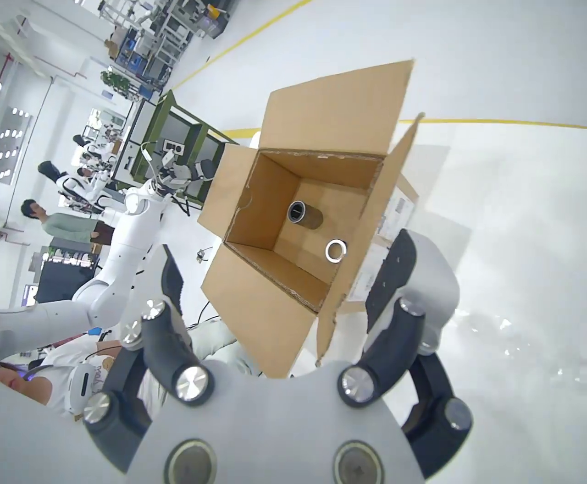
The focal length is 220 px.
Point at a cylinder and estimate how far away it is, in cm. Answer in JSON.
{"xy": [306, 215], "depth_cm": 49.0}
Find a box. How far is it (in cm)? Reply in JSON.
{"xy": [257, 198], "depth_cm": 53.2}
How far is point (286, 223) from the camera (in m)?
0.603
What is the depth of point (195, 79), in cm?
393.9
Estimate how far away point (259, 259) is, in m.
0.473
